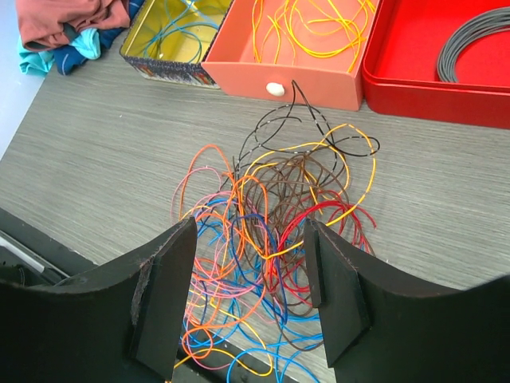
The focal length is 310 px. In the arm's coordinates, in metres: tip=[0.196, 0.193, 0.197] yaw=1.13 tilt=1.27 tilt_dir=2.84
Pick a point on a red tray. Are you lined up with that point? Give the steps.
Red tray: at (411, 31)
Where the gripper would land if lowered straight down: (328, 272)
Error right in the image ≈ 0.115 m
Error up in the image ≈ 0.257 m
Image right, in the arm's axes = (cos(yaw), sin(yaw)) = (cos(1.13), sin(1.13)) = (0.427, 0.904)
Image up, in the arm's axes = (-sin(yaw), cos(yaw)) = (-0.904, 0.427)
Move = error right · image right + error up · image up = 0.115 · (0.427, 0.904) + 0.257 · (-0.904, 0.427) = (-0.183, 0.214) m
Target = tip + move = (0.196, 0.193) + (-0.183, 0.214) = (0.013, 0.407) m
Length of the move = √((-0.183)² + 0.214²) = 0.282 m
Lined up (within 0.02 m)? 0.282 ≥ 0.02, so no
